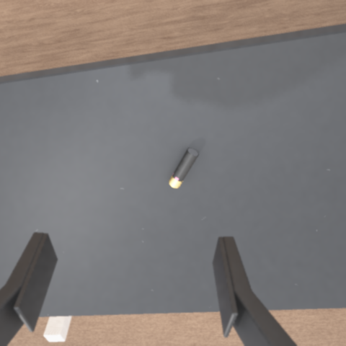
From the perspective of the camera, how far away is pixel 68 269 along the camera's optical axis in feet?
1.958

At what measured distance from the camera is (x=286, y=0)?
1122 millimetres

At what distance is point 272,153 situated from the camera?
1.362 ft

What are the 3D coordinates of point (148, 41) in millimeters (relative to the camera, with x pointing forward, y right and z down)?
(1198, -109, -563)

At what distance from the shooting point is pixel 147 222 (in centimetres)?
50.5

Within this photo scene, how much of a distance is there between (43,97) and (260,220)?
1.304ft

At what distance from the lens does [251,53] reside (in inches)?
12.95

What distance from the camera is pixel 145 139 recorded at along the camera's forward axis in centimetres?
39.8

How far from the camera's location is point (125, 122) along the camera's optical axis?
0.380 m

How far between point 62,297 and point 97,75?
57.2 cm

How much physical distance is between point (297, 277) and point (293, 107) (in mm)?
402

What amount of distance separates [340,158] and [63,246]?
1.657ft

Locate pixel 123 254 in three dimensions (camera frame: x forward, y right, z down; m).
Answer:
(0.563, -0.101, 0.165)

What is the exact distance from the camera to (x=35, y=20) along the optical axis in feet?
3.720

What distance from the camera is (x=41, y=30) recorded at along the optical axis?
1.156 meters

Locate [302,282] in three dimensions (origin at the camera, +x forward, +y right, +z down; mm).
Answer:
(625, 278, 237)

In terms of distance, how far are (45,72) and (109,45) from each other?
3.152 ft
